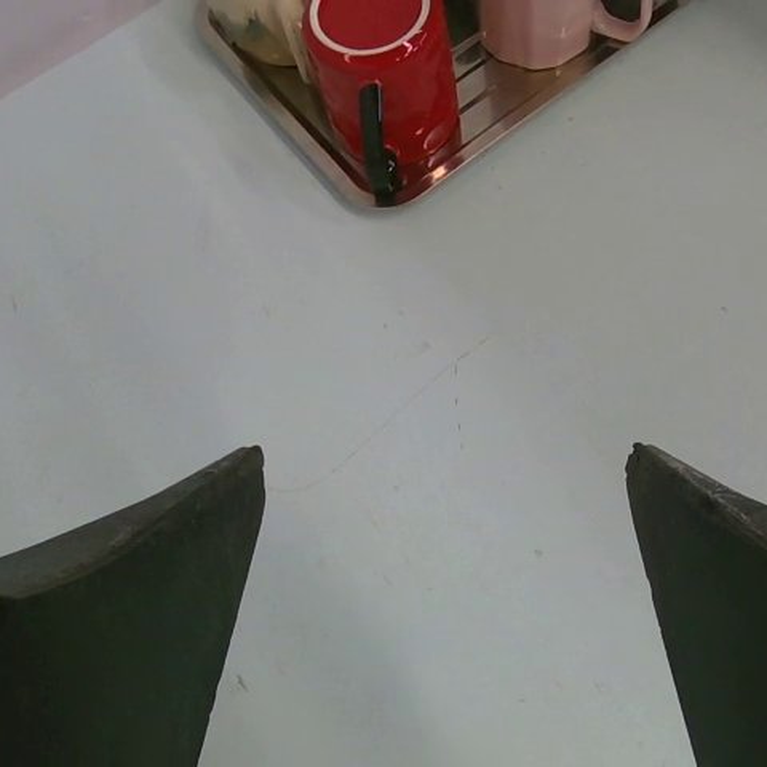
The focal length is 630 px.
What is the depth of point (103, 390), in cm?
38.8
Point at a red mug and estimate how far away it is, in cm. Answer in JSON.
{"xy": [377, 51], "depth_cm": 34.2}
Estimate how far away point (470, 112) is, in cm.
42.7
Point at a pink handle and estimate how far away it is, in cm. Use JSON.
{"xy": [615, 32], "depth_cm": 41.7}
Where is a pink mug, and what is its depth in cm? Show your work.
Pixel: (528, 32)
Edge pixels: (483, 35), (638, 35)
Size in pixels = 638 - 483 = 155 px
Physical size ≈ 10.5 cm
Distance from the camera = focal length * physical size / size in pixels = 630 * 10.5 / 155 = 42.7 cm
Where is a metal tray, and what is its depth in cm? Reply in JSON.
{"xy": [499, 95], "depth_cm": 43.0}
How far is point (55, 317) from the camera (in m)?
0.409
